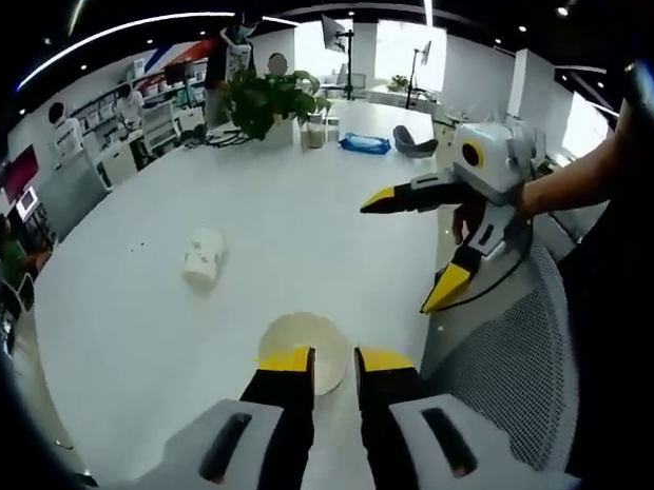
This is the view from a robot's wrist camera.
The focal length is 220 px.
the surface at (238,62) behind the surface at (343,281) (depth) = 0.745 metres
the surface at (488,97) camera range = 3.182 metres
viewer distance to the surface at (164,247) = 0.388 metres
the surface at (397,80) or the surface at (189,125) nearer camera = the surface at (189,125)
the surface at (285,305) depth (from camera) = 0.310 metres
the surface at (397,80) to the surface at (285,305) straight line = 4.327 metres
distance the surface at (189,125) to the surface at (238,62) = 1.742 metres
